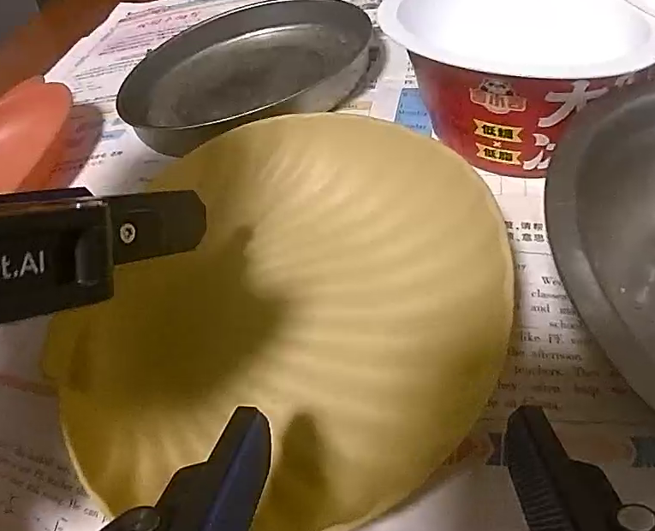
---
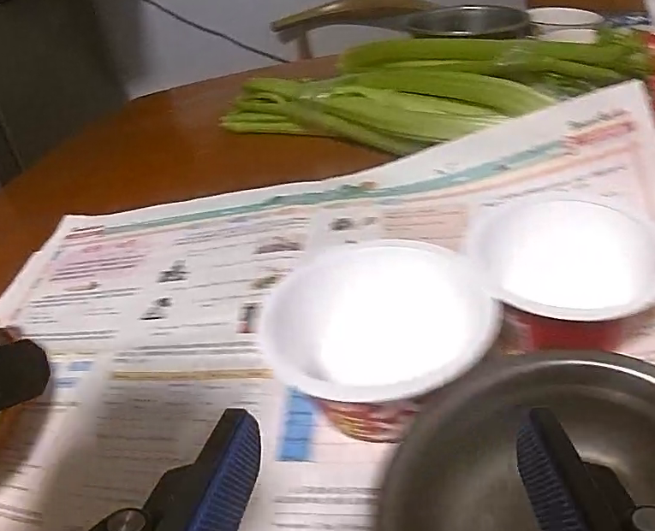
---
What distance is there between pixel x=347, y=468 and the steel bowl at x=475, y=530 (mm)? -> Just about 66 mm.
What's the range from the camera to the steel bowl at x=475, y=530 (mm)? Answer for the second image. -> Its depth is about 192 mm.
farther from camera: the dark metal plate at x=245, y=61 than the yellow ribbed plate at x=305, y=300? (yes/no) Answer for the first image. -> Yes
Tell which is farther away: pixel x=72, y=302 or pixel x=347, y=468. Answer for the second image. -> That would be pixel x=72, y=302.
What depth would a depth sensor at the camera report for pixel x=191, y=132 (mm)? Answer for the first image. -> Close to 216 mm.
